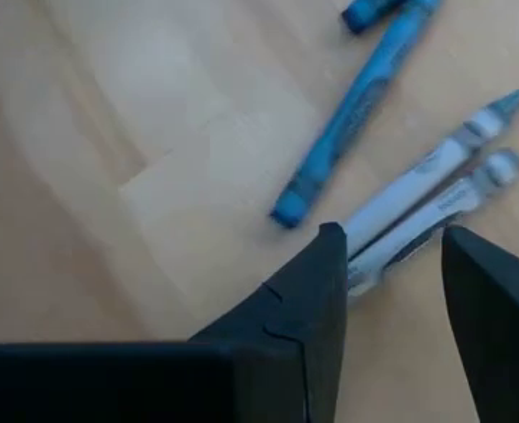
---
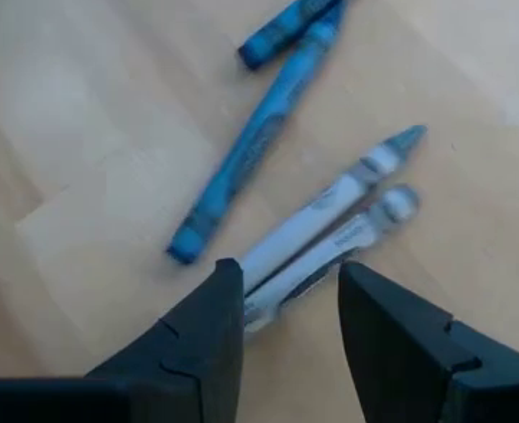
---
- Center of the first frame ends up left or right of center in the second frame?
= left
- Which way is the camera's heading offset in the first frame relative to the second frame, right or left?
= left
